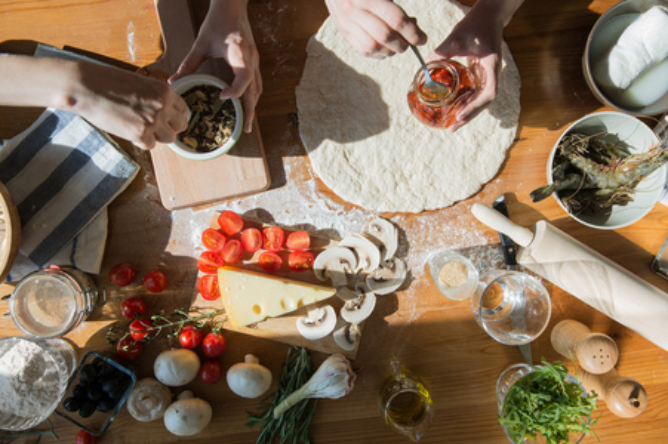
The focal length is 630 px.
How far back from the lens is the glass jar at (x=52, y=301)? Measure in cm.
74.5cm.

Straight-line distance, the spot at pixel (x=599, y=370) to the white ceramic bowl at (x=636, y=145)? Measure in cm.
Around 26.1cm.

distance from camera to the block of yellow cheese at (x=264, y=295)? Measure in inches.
Maybe 29.1in.

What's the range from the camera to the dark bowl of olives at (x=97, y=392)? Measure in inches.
It's 28.4in away.

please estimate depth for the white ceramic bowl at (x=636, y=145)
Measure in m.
0.724m from the camera.

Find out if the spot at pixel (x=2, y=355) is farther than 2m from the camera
No.

